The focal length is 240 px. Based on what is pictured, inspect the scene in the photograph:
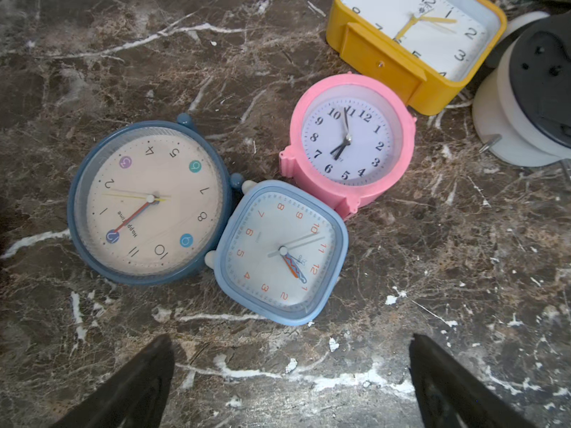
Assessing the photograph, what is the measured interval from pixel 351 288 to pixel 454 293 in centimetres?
9.3

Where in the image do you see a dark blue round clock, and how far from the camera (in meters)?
[147, 204], 0.195 meters

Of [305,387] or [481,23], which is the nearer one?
[305,387]

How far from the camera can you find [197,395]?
20.0cm

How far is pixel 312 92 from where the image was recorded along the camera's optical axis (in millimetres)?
203

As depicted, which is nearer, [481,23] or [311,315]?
[311,315]

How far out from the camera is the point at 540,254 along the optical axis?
21.8 centimetres

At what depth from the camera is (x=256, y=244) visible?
0.602 ft

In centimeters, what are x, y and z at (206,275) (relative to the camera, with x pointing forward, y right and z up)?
(21.6, -7.1, -5.1)

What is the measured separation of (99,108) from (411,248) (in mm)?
330

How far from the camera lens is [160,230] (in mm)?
193

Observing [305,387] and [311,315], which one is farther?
[305,387]

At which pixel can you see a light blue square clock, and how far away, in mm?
[280,253], 183 mm

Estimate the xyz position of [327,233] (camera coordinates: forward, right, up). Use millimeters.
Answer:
(189, 33, -15)

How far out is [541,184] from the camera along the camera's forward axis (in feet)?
0.753

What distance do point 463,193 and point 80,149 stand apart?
0.373 meters

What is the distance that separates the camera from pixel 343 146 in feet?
0.675

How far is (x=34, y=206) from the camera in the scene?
22.7 cm

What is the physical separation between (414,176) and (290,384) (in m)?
0.210
